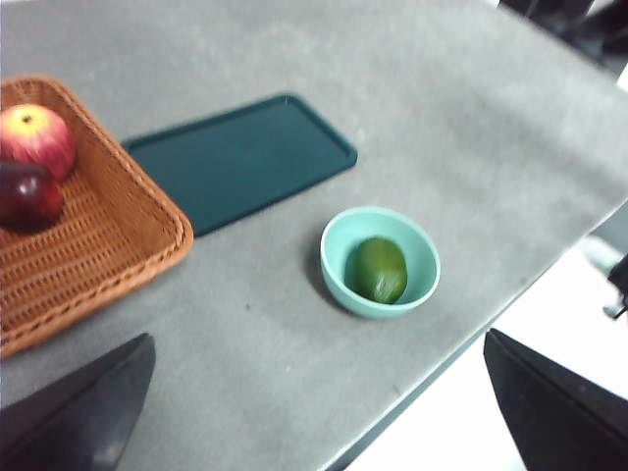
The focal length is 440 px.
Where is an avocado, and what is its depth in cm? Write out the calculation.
Pixel: (380, 270)
Opposite edges: (349, 270), (406, 270)
Size in the image = 406 - 349 = 57 px
Actual size: about 5.7 cm
Distance = focal length * actual size / size in the image = 440 * 5.7 / 57 = 44.0 cm
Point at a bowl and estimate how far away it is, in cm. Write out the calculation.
Pixel: (424, 257)
Opposite edges: (321, 266), (437, 257)
Size in the image = sqrt((437 - 321)^2 + (266 - 257)^2) = 116 px
Actual size: about 12.1 cm
Distance = focal length * actual size / size in the image = 440 * 12.1 / 116 = 45.9 cm
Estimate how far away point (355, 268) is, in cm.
44.7
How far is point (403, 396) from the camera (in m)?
0.405
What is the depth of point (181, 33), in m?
0.705
